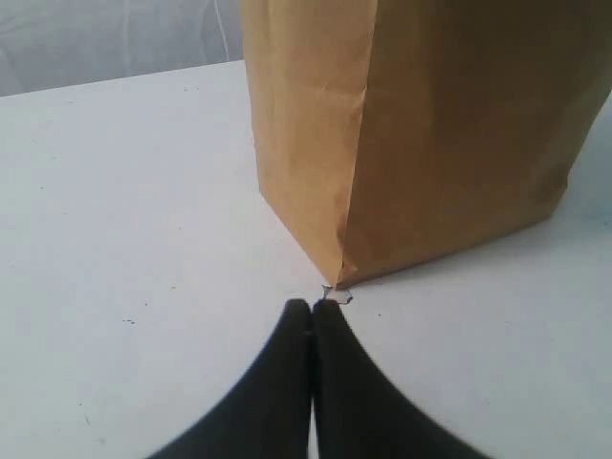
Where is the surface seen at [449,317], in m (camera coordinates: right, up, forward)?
(0.091, -0.068, 0.294)

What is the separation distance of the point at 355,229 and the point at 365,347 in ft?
0.231

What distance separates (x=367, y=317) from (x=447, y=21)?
17.6 cm

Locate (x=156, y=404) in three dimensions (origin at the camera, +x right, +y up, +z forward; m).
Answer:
(-0.080, -0.106, 0.257)

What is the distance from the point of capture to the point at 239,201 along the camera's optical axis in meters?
0.411

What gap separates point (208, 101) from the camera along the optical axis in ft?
1.959

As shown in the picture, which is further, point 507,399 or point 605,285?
point 605,285

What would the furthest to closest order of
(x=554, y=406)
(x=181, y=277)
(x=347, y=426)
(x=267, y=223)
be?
1. (x=267, y=223)
2. (x=181, y=277)
3. (x=554, y=406)
4. (x=347, y=426)

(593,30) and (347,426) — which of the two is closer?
(347,426)

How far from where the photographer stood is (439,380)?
0.259 m

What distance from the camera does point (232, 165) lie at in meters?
0.462

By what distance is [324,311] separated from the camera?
0.109 m

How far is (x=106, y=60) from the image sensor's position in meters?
0.703

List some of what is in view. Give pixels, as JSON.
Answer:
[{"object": "small clear scrap", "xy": [337, 294]}]

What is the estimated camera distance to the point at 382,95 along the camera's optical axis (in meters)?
0.240

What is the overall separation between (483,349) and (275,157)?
0.182 metres

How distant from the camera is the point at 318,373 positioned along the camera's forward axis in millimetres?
87

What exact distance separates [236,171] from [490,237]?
0.234 m
